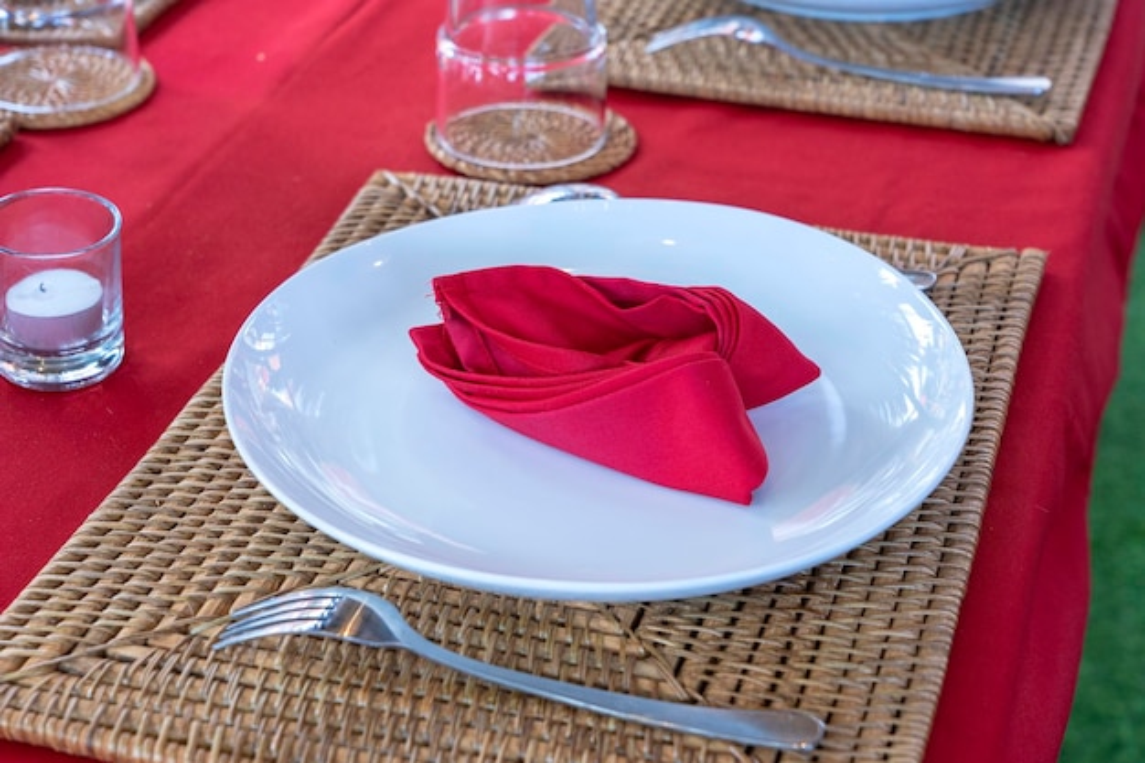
Along the camera's viewing axis, the cutlery on placemat @ (394, 632) is 77.8 cm out.
The red folded napkin sits 84.3 cm from the camera.
In the real scene, the cutlery on placemat @ (394, 632) and the spot at pixel (156, 108) are separated by 48.7 cm, point to point.
